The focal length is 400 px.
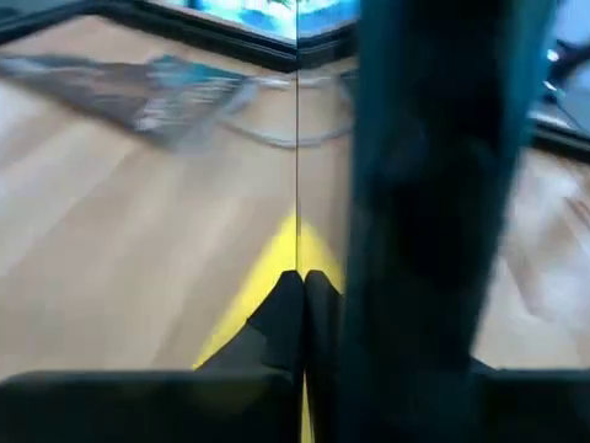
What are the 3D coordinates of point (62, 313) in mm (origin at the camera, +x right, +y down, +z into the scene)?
(-114, 45, 190)

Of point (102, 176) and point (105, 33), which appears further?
point (105, 33)

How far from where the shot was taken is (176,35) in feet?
1.73

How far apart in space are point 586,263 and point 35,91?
505 millimetres

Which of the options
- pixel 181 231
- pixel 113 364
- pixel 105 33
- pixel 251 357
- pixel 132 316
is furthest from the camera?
pixel 105 33

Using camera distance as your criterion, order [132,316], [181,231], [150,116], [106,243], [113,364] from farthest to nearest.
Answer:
[150,116], [181,231], [106,243], [132,316], [113,364]

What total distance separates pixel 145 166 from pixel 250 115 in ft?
0.47

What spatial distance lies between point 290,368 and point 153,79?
1.318 ft

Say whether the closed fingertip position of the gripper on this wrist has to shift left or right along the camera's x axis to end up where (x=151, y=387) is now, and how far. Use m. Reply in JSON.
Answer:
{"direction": "left", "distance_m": 0.020}

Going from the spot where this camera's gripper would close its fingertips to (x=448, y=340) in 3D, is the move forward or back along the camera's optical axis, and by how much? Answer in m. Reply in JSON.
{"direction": "back", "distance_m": 0.059}

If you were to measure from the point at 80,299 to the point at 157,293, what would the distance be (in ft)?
0.12

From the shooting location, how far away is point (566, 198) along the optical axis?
450 millimetres

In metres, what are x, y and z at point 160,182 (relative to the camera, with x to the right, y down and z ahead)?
(-0.099, -0.028, 0.290)

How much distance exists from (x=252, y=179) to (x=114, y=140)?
0.12 m

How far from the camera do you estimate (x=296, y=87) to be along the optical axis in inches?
19.70

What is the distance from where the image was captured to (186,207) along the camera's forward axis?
0.901 ft

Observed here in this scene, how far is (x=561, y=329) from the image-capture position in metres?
0.27

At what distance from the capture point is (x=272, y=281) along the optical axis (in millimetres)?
242

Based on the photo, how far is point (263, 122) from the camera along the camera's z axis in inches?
15.88

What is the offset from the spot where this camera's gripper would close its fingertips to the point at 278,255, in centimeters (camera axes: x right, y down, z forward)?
(-1.8, 0.2, 15.1)

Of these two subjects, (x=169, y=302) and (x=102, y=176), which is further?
(x=102, y=176)

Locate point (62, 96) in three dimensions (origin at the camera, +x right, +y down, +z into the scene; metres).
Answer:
(-0.201, -0.108, 0.337)

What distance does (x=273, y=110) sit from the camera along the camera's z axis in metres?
0.43

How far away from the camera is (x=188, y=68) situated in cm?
43.1

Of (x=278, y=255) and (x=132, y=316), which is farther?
(x=278, y=255)

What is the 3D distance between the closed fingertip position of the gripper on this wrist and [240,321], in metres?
0.12

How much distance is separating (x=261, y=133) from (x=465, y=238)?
35.1 cm
